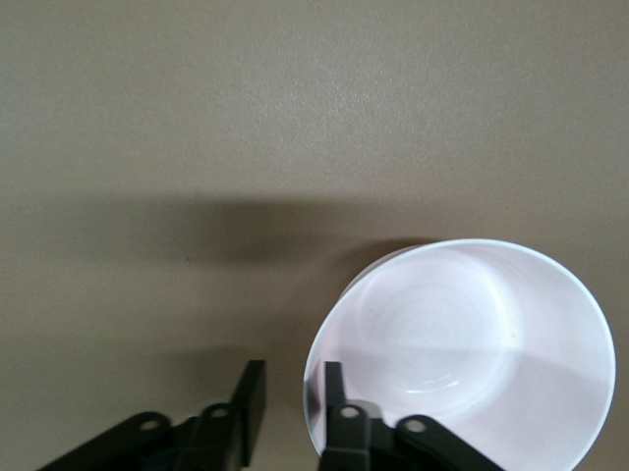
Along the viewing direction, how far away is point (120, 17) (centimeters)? 15.2 cm
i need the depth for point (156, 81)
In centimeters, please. 15.7 cm
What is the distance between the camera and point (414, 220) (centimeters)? 17.1 cm
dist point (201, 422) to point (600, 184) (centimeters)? 18.9 cm
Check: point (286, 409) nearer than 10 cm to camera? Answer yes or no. No
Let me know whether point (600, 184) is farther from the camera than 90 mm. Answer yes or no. Yes
